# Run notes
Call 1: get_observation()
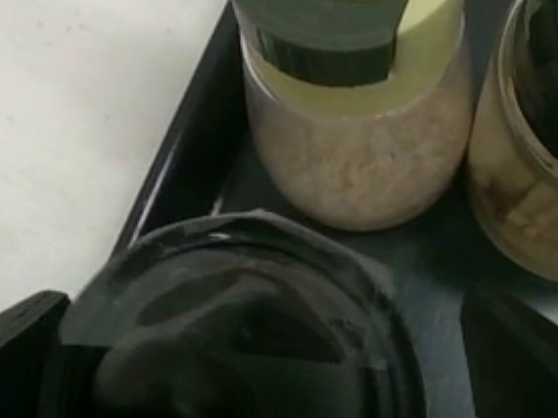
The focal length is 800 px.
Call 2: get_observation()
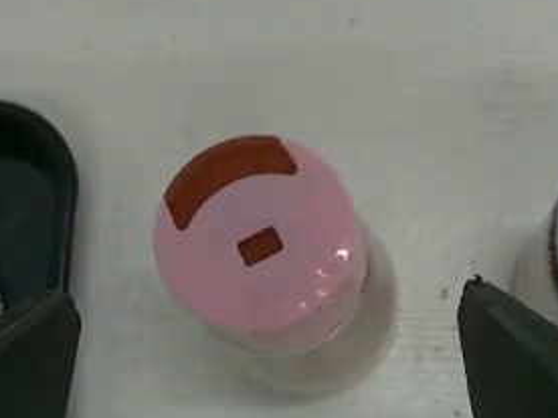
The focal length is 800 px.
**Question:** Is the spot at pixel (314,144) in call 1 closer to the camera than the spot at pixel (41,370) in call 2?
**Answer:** Nope.

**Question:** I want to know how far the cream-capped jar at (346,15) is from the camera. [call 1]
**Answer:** About 5.5 inches.

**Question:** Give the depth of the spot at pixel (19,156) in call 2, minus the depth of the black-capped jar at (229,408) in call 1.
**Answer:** 7.6 inches.

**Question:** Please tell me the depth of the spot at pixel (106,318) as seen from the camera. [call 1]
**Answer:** About 5.0 inches.

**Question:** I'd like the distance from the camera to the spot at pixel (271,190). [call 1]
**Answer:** About 9.6 inches.

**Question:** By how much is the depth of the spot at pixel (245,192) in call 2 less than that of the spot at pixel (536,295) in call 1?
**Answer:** 1.8 inches.

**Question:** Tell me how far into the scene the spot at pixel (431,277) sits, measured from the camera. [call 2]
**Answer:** About 10.9 inches.

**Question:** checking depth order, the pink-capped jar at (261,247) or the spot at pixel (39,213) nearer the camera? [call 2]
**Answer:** The pink-capped jar at (261,247).

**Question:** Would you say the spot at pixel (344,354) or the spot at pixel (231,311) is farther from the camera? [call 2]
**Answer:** The spot at pixel (344,354).

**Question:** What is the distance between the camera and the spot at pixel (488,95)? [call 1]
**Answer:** About 7.0 inches.

